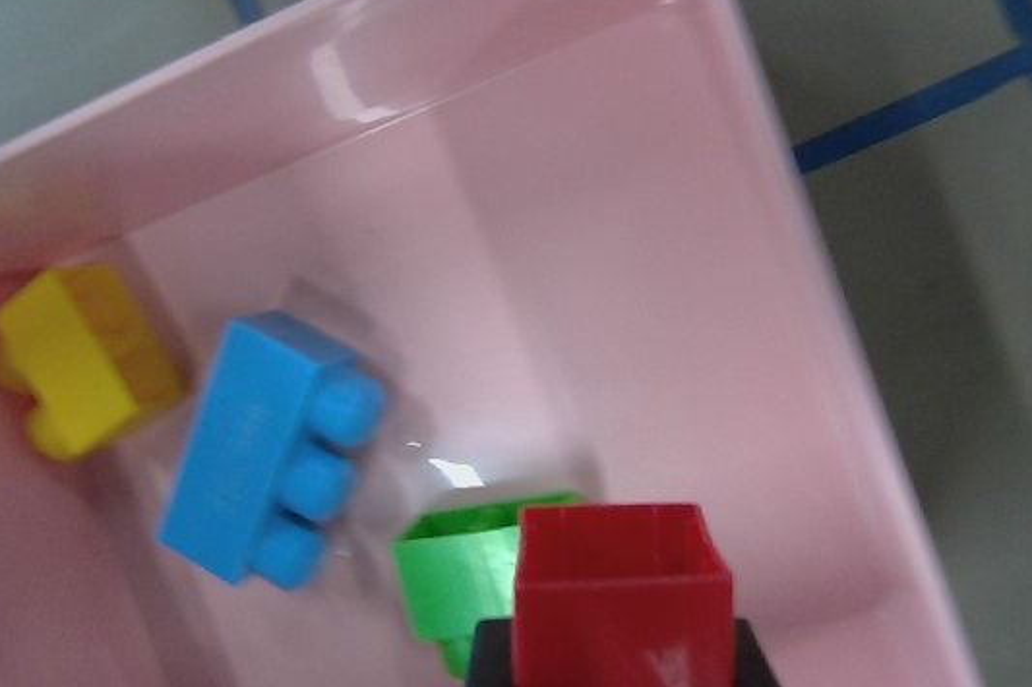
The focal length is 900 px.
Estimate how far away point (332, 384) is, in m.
0.320
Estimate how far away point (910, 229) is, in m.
0.298
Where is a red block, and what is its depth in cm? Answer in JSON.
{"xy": [622, 627], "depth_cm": 12.6}
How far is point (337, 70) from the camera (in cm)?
26.7
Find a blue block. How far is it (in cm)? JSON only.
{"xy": [264, 473], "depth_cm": 32.4}
